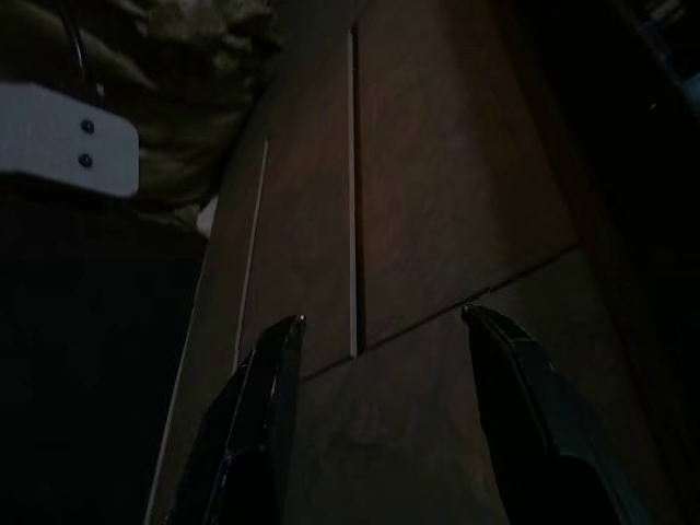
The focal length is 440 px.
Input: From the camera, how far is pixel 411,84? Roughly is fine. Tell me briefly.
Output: Maybe 14 inches.
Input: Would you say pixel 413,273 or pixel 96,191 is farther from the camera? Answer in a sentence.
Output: It would be pixel 413,273.
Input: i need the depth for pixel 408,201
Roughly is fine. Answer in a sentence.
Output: It's about 12 inches away.
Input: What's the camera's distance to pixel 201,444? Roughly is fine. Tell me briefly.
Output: Looks like 3 inches.
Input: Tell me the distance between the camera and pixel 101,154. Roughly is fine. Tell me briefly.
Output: Approximately 6 inches.
